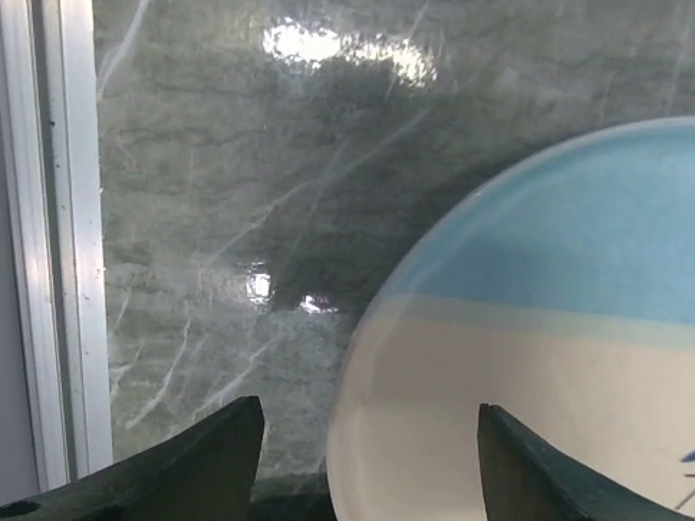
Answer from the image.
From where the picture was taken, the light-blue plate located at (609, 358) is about 0.177m away.
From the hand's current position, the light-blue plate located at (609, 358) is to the right.
